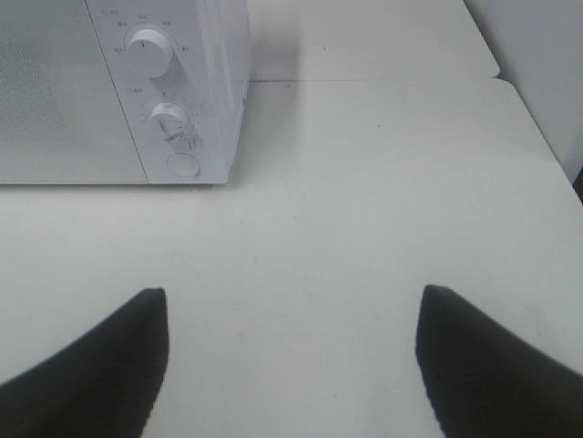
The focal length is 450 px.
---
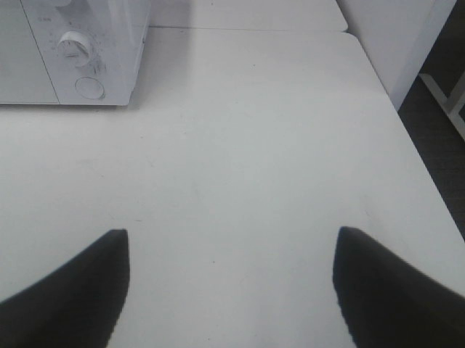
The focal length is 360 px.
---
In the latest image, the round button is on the left.
